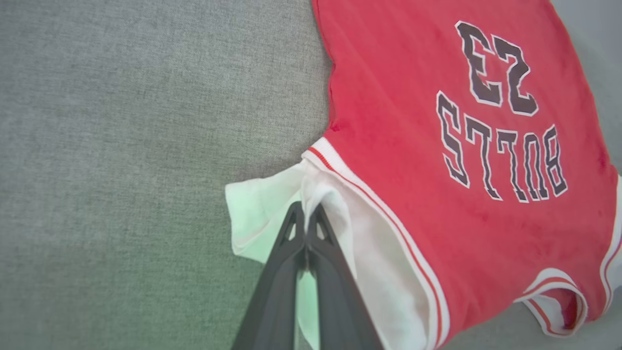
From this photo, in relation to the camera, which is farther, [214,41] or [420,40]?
[420,40]

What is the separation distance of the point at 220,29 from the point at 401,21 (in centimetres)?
12.8

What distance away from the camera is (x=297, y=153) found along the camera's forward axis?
13.8 centimetres

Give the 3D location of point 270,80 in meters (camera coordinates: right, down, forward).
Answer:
(-0.023, -0.052, 0.141)

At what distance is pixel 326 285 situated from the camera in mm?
64

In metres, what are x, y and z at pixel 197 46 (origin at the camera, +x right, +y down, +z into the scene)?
(-0.065, -0.070, 0.134)

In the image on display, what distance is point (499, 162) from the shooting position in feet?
0.615

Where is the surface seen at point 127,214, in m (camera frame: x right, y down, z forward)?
(-0.089, 0.022, 0.113)

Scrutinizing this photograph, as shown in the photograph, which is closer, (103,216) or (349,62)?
(103,216)

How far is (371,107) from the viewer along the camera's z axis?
0.496ft

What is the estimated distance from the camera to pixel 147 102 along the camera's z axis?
4.80 inches

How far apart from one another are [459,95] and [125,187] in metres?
0.229

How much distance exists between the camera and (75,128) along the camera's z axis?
11.2 cm

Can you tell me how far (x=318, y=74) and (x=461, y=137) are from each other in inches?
4.65

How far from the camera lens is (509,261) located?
0.557 feet

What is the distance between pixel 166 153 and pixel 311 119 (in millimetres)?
81

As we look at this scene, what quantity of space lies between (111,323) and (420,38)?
259 mm

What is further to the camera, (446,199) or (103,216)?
(446,199)

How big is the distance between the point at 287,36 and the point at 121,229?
0.142 meters

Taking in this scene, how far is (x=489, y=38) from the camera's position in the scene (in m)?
0.208

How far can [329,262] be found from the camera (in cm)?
6.7
